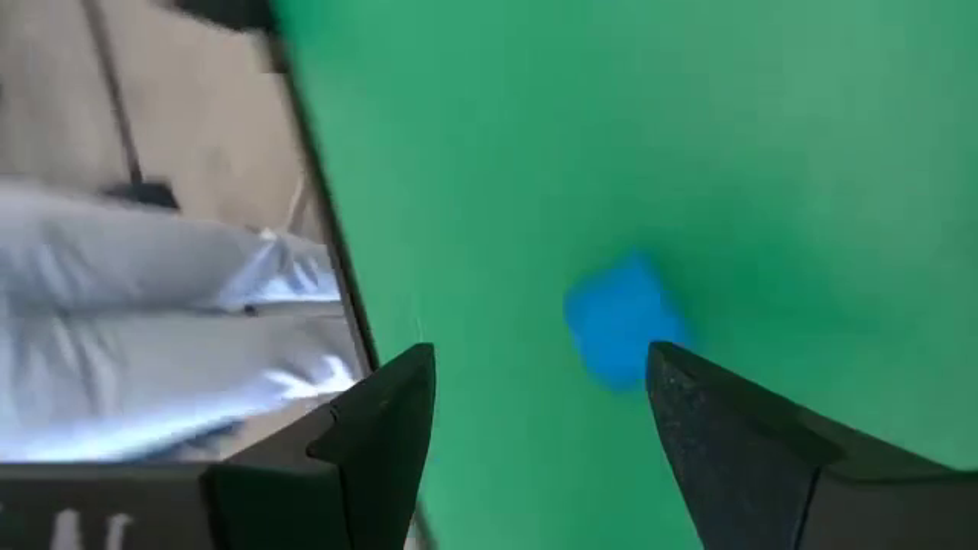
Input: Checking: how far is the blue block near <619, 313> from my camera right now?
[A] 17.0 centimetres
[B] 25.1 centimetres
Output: A
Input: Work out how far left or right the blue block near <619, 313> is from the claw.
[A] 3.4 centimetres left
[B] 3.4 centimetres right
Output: B
